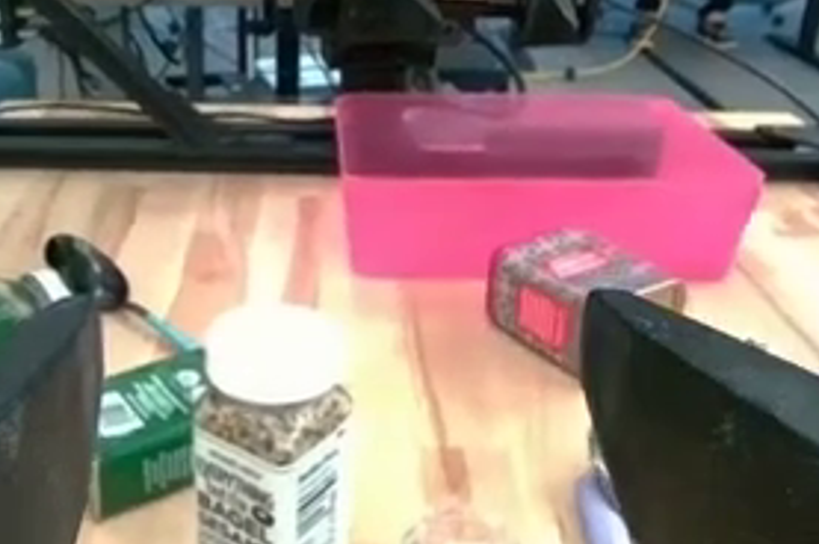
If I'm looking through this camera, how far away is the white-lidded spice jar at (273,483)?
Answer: 12.3in
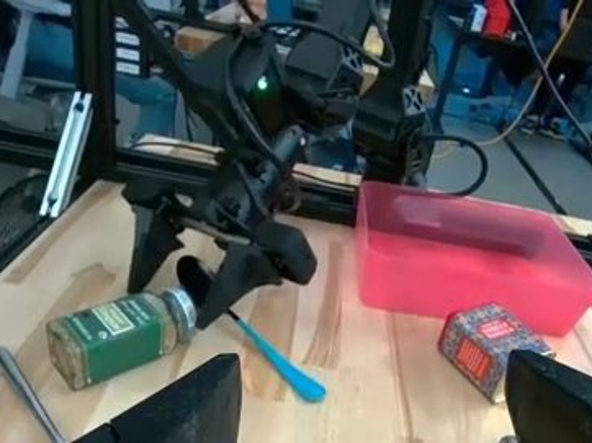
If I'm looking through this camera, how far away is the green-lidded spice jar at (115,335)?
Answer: 15.1in
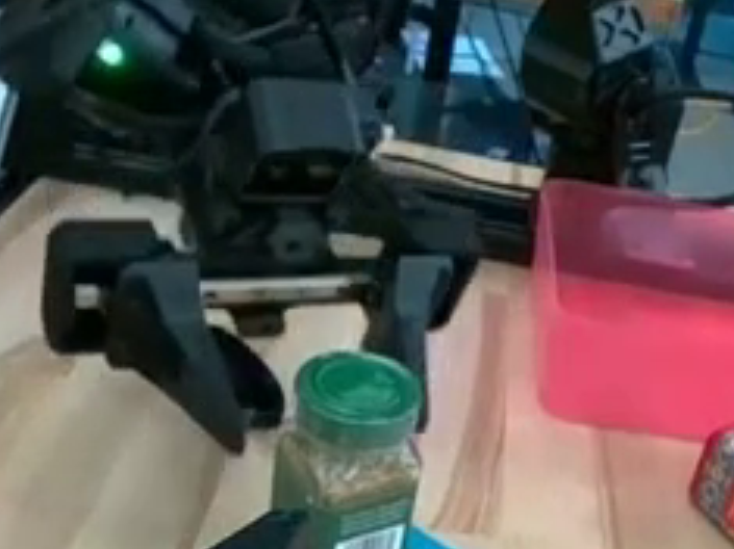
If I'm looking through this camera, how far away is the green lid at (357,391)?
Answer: 13.8in
